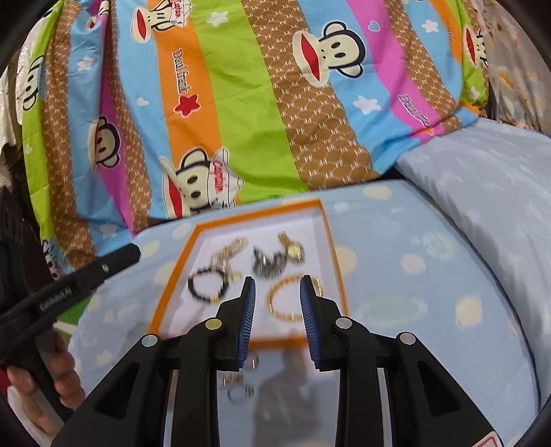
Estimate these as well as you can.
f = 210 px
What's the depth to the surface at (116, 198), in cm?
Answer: 53.7 cm
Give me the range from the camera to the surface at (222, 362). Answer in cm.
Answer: 6.5 cm
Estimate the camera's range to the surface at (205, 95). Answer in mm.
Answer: 435 mm
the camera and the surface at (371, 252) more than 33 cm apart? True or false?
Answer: false
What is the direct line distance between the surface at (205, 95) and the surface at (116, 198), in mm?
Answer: 421 mm
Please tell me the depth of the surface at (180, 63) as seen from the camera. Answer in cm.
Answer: 39.9 cm
